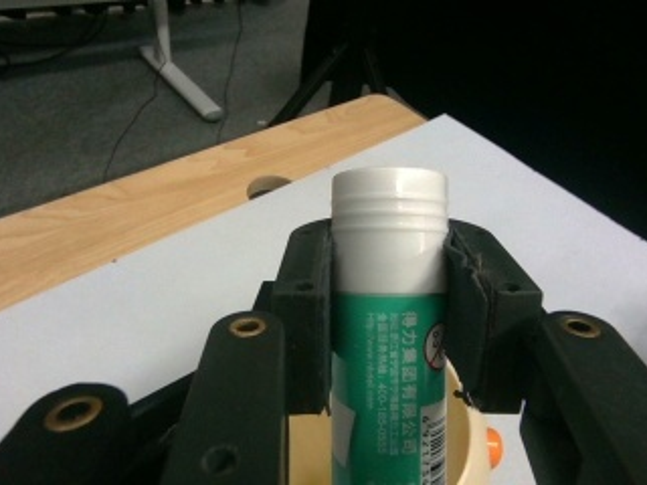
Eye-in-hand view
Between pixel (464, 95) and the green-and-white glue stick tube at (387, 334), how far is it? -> approximately 102.6 cm
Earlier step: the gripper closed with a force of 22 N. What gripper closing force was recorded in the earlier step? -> 22 N
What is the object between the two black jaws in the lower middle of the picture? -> It is a green tube with a white top and printed Chinese text, which looks like a glue stick.
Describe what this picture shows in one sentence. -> A black robotic gripper holds a green-and-white tube upright above a table with a wooden edge and a white surface, with a cream-coloured round object partly visible below.
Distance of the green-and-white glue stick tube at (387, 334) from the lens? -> approximately 7.7 cm
